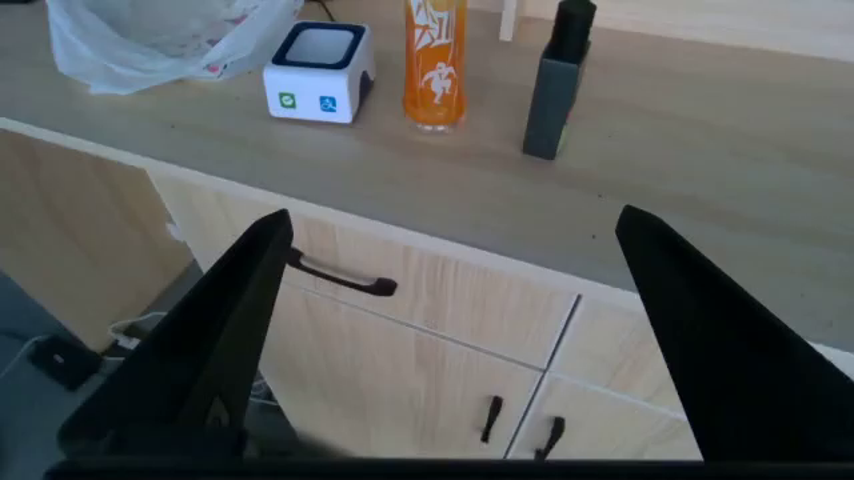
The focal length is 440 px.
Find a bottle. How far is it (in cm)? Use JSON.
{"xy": [434, 94], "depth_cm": 42.9}
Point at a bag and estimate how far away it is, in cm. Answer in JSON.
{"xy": [131, 44], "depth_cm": 58.7}
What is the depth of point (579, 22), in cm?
35.2
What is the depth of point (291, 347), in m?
0.696
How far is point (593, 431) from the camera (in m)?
0.522
